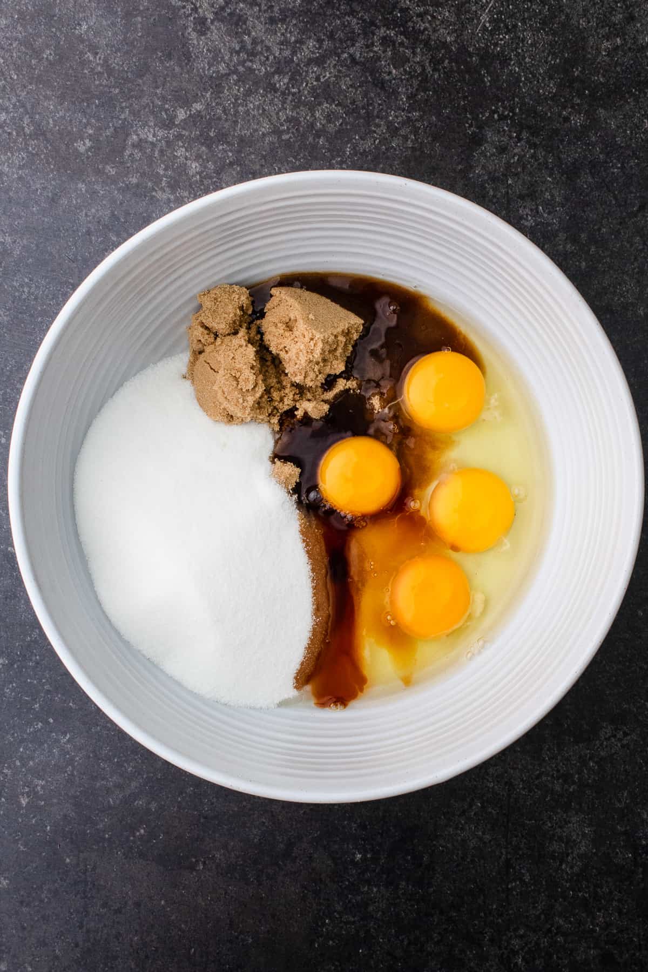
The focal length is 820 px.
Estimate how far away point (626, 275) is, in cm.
40.3
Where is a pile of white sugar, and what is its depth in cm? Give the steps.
Pixel: (193, 541)
Edges: (126, 384), (263, 704)
Span in the image = sqrt((263 - 126)^2 + (704 - 384)^2) = 348 px
Real span ≈ 15.7 cm
Distance = focal length * real span / span in the image = 820 * 15.7 / 348 = 37.0 cm
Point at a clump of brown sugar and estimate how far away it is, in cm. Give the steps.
Pixel: (266, 359)
Edges: (188, 362), (352, 346)
Span in the image = sqrt((352 - 188)^2 + (362 - 346)^2) = 165 px
Real span ≈ 7.3 cm
Distance = focal length * real span / span in the image = 820 * 7.3 / 165 = 36.3 cm
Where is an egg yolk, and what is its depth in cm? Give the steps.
Pixel: (471, 510)
Edges: (429, 518), (512, 500)
Span in the image = sqrt((512 - 429)^2 + (518 - 500)^2) = 85 px
Real span ≈ 4.1 cm
Distance = focal length * real span / span in the image = 820 * 4.1 / 85 = 39.6 cm
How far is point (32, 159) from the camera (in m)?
0.40
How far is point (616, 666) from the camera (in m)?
0.41
